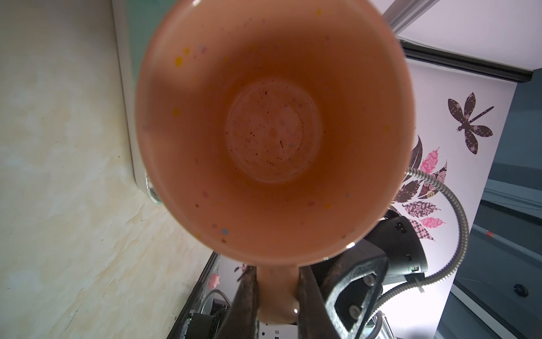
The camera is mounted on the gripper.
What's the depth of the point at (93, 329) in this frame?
Its depth is about 6.9 in.
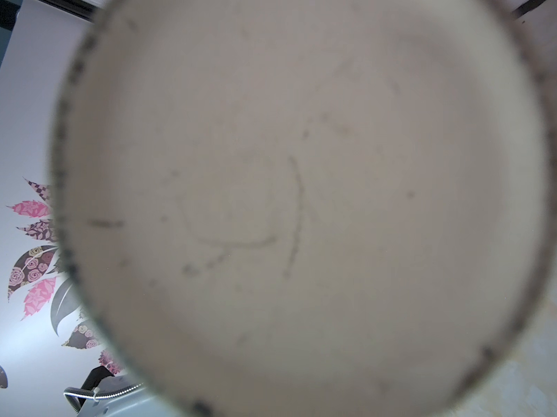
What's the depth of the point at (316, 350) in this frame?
Its depth is about 2.9 in.
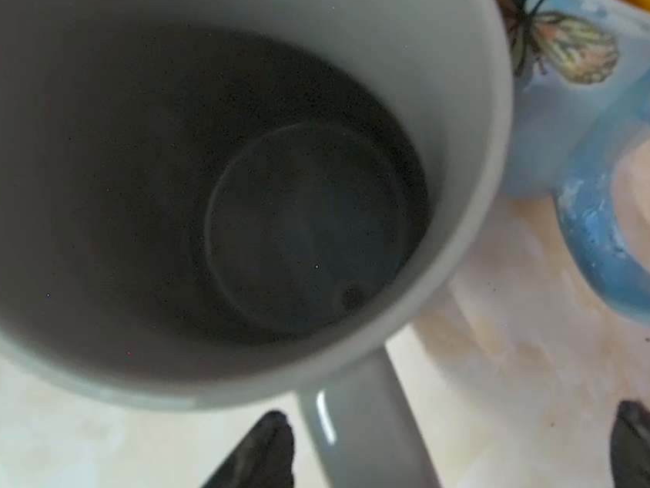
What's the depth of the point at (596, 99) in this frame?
Its depth is about 3.6 in.
